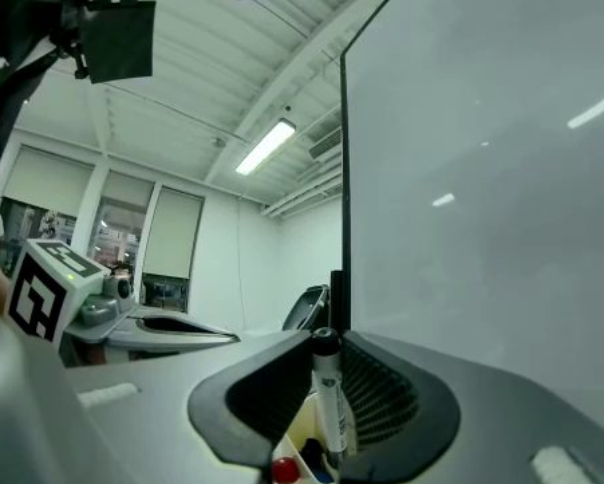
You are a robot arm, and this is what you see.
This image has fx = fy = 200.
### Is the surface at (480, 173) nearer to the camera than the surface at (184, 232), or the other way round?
the surface at (480, 173)

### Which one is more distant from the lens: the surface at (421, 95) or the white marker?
the surface at (421, 95)

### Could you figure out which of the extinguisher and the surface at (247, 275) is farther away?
The camera can't see the extinguisher from here.

